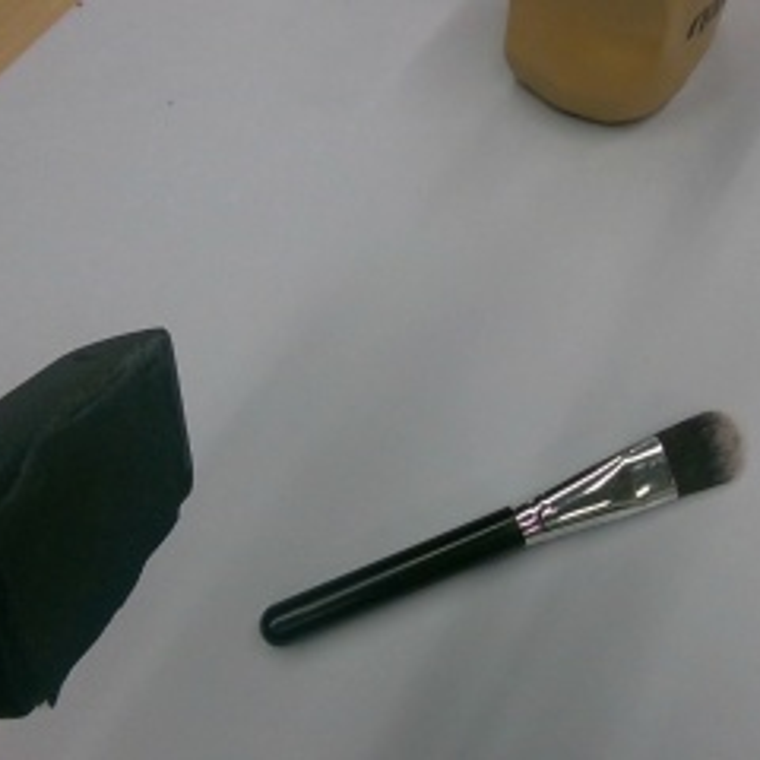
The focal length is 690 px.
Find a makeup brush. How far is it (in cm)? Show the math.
Pixel: (685, 460)
Endpoints: (264, 613), (740, 438)
Size in pixels = sqrt((740 - 264)^2 + (613 - 438)^2) = 507 px
Actual size: about 14.3 cm
Depth = focal length * actual size / size in pixels = 690 * 14.3 / 507 = 19.5 cm
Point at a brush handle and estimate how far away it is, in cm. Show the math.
Pixel: (489, 536)
Endpoints: (261, 631), (515, 526)
Size in pixels = sqrt((515 - 261)^2 + (631 - 526)^2) = 275 px
Actual size: about 7.4 cm
Depth = focal length * actual size / size in pixels = 690 * 7.4 / 275 = 18.6 cm
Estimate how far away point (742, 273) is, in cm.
22.7
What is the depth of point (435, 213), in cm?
24.5
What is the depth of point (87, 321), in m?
0.24
